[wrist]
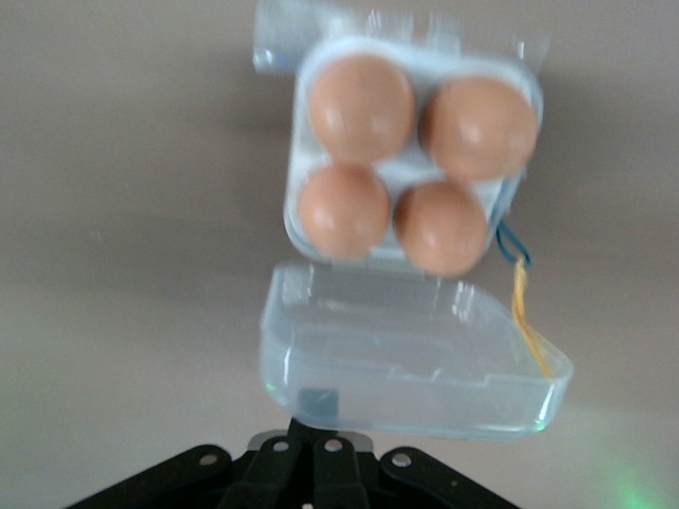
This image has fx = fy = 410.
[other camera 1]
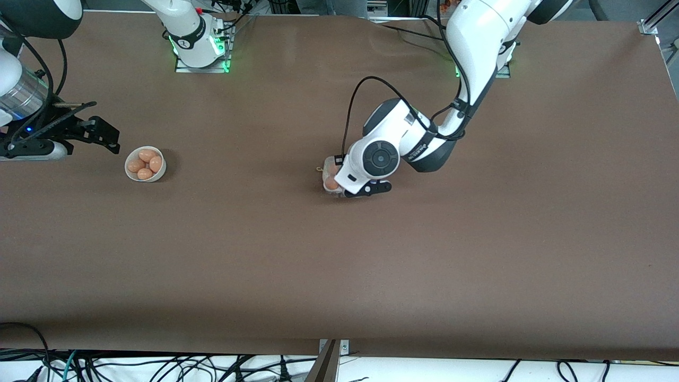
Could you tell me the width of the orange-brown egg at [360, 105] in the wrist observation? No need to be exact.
About 39 mm
